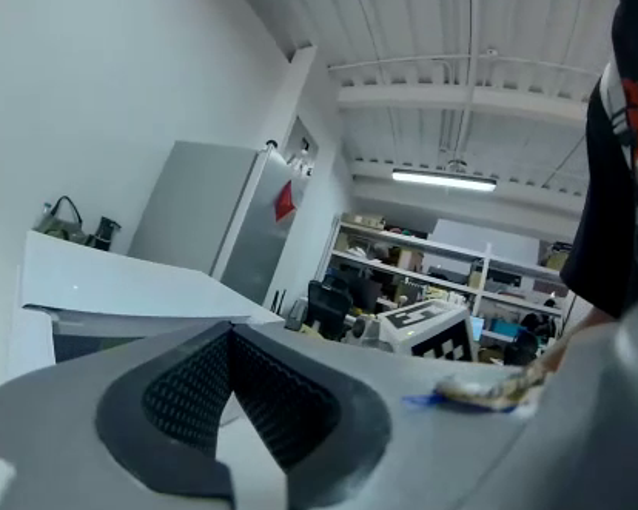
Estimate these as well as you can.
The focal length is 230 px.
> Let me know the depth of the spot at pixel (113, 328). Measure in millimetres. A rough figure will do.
197mm
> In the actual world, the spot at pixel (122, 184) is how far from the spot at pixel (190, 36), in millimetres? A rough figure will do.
923mm
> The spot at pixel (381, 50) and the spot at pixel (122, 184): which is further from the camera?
the spot at pixel (381, 50)
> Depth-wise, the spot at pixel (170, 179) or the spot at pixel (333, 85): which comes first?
the spot at pixel (170, 179)
